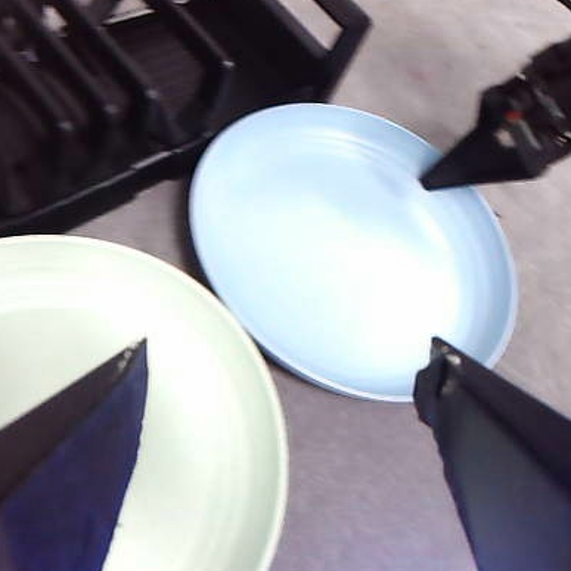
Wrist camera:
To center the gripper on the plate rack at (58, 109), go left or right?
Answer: Left.
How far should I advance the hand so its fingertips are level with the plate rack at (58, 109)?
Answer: 193 millimetres.
